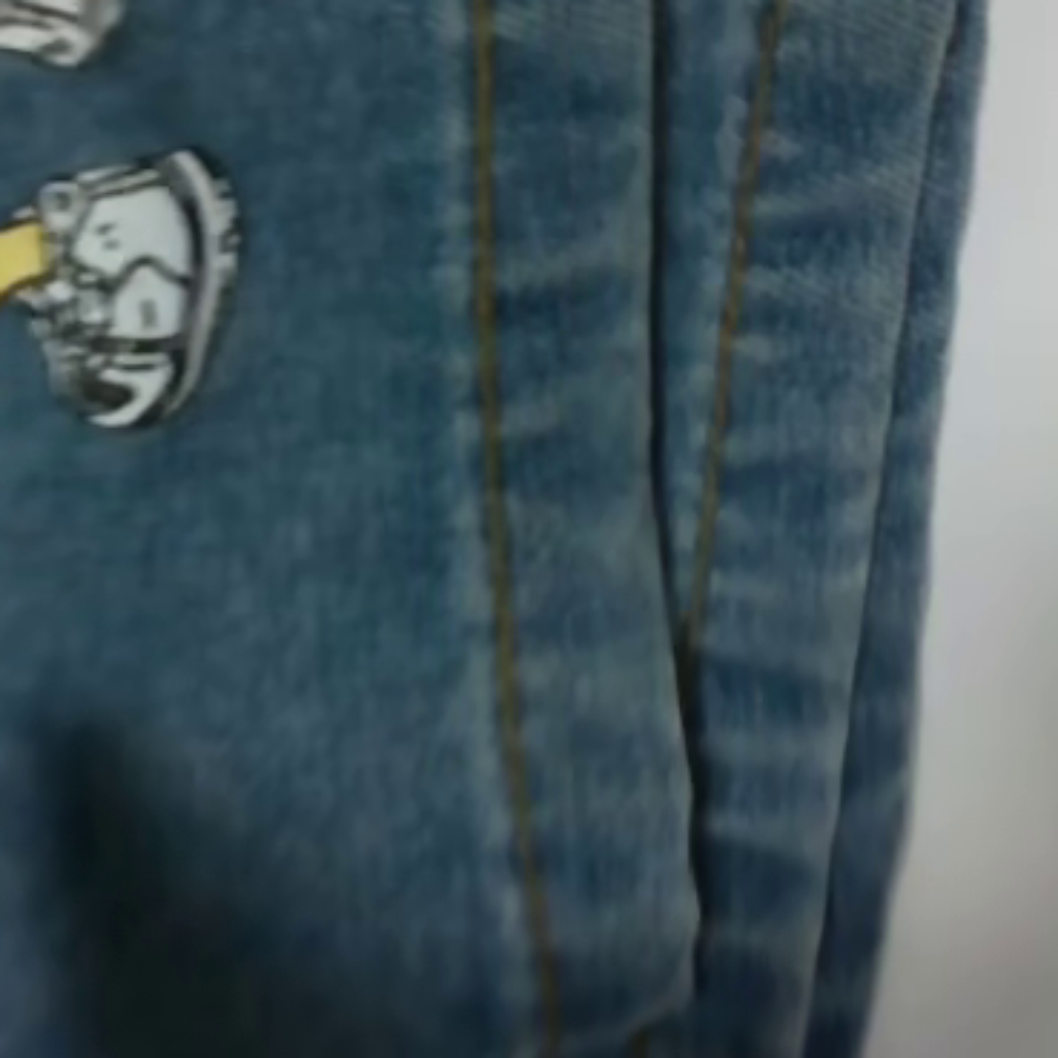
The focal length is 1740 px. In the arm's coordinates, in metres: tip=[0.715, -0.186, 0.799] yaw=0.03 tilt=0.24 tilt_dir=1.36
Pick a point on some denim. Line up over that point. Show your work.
Denim: pixel (434, 698)
Going straight down, the gripper lands at: (390, 618)
Gap right in the picture ≈ 0.005 m
Gap up in the picture ≈ -0.007 m
Picture right, in the arm's axes = (cos(yaw), sin(yaw)) = (cos(0.03), sin(0.03)) = (1.000, 0.030)
Picture up, in the arm's axes = (-sin(yaw), cos(yaw)) = (-0.030, 1.000)
Move = gap right × picture right + gap up × picture up = 0.005 × (1.000, 0.030) + (-0.007) × (-0.030, 1.000) = (0.005, -0.007) m
Goal = tip + move = (0.715, -0.186) + (0.005, -0.007) = (0.720, -0.193) m
Length of the move = √(0.005² + (-0.007)²) = 0.009 m
Lined up before the move (within 0.02 m)? 0.009 < 0.02, so yes
